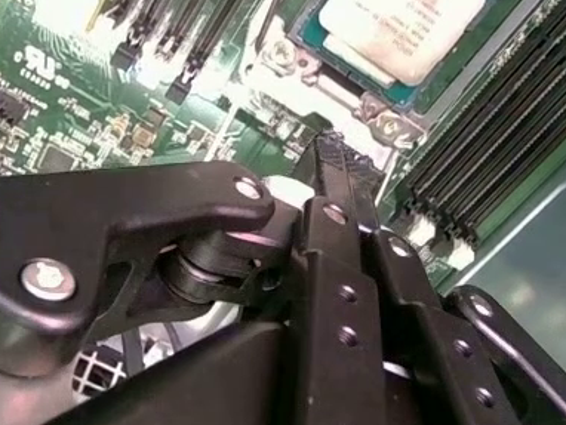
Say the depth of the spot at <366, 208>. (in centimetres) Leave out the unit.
13.8
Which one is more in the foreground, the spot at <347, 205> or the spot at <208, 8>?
spot at <347, 205>
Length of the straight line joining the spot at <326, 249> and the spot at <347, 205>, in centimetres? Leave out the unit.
3.0
